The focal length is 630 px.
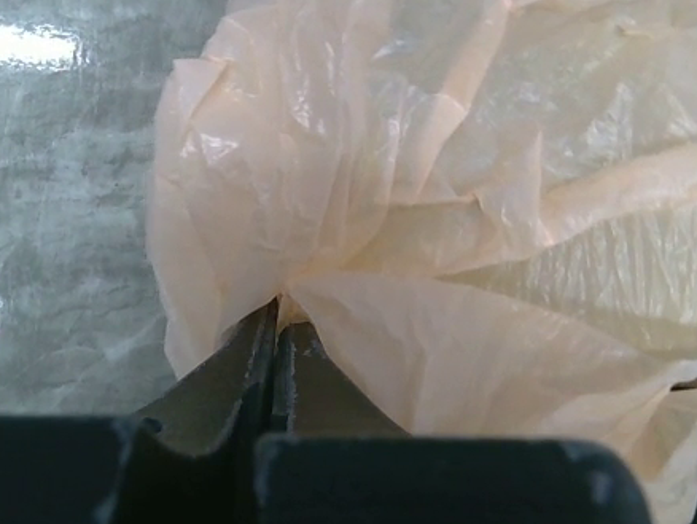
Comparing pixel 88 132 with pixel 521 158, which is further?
pixel 521 158

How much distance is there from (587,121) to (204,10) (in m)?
0.147

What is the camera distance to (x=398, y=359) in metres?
0.189

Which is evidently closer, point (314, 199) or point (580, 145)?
point (314, 199)

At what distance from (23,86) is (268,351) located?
0.452ft

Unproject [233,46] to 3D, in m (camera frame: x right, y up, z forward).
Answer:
(-0.035, 0.064, 0.183)

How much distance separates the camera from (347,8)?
0.644 feet

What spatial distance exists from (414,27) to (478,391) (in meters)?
0.121

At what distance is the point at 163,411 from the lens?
0.081 m

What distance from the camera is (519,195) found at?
22.8 cm

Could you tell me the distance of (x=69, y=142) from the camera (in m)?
0.195

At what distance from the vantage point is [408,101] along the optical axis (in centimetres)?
20.5

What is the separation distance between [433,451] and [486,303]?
184mm

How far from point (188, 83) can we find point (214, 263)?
5.2 cm

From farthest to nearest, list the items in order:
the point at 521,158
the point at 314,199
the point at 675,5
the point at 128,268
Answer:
the point at 675,5 > the point at 521,158 > the point at 128,268 > the point at 314,199

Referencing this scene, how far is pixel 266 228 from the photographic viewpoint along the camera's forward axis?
0.582 ft

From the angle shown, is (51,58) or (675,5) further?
(675,5)

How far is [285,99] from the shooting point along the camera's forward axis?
0.185 metres

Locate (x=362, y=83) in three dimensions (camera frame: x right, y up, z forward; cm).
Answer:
(0.4, 5.7, 19.6)

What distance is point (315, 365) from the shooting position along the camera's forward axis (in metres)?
0.102

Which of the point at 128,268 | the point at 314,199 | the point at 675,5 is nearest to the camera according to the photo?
the point at 314,199

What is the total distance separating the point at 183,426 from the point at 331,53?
0.477ft

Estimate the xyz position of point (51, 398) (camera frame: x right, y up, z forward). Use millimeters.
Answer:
(-101, -46, 206)
